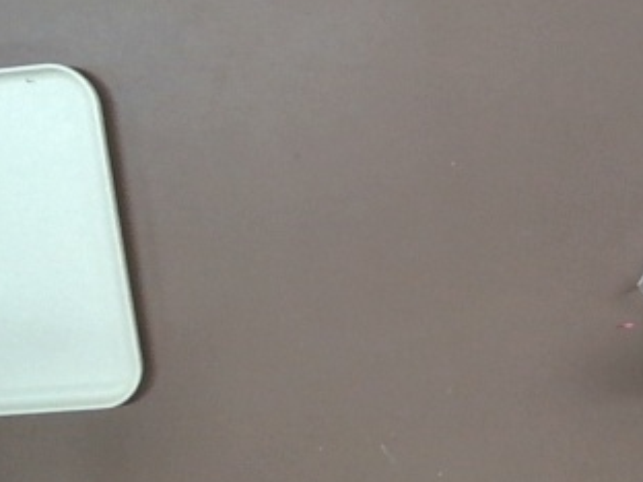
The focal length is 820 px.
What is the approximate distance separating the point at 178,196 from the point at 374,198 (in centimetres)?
14.6

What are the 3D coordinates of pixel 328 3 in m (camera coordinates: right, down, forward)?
(0.005, -0.167, 0.581)

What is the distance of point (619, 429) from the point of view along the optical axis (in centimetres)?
58.8

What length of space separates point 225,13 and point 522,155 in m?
0.23

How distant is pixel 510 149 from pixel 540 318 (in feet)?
0.42

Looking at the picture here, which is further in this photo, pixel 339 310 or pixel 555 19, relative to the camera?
pixel 339 310

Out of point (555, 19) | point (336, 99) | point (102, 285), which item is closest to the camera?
point (555, 19)

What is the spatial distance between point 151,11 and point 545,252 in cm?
33.0

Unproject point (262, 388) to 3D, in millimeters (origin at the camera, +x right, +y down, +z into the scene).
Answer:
(-44, 113, 646)

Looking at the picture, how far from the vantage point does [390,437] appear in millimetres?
629

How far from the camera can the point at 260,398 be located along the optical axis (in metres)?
0.65

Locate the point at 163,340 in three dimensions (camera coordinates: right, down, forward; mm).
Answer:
(-118, 76, 655)

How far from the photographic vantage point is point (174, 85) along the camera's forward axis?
0.62 meters

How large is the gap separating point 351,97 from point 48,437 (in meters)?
0.36

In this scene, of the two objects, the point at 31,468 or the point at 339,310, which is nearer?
the point at 339,310

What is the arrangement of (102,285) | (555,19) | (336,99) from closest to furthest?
1. (555,19)
2. (336,99)
3. (102,285)

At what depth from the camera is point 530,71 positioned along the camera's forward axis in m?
0.56

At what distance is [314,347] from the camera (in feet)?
2.07

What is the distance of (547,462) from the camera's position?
0.60 m

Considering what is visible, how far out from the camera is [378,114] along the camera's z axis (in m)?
0.59

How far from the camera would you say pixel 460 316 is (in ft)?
1.97

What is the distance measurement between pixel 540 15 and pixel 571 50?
0.03 meters

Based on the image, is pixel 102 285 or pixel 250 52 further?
pixel 102 285
